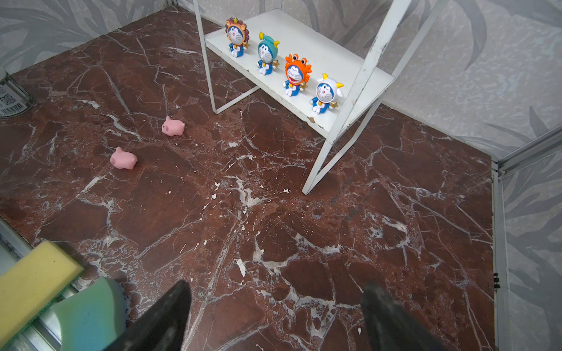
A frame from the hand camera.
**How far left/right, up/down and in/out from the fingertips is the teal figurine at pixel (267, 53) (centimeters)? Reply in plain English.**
0.5 centimetres left, 10.8 centimetres up and 27.2 centimetres forward, relative to the hand.

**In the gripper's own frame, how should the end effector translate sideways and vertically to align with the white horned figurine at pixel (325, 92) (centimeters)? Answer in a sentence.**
Aligning the claw with the white horned figurine at pixel (325, 92) in the end effector's frame takes 7.0 centimetres right and 6.3 centimetres up.

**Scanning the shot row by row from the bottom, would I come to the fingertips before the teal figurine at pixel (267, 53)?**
Yes.

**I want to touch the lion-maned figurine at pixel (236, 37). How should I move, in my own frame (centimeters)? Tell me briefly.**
5.4 centimetres left, 13.1 centimetres up and 30.3 centimetres forward.

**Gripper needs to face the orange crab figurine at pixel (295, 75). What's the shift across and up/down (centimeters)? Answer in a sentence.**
The offset is 3.3 centimetres right and 8.2 centimetres up.

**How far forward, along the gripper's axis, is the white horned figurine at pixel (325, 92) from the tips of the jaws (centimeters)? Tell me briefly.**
Still 21.3 centimetres.

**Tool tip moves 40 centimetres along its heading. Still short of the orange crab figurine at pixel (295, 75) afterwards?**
No

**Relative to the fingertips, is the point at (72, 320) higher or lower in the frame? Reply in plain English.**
In the frame, the point at (72, 320) appears lower than the fingertips.

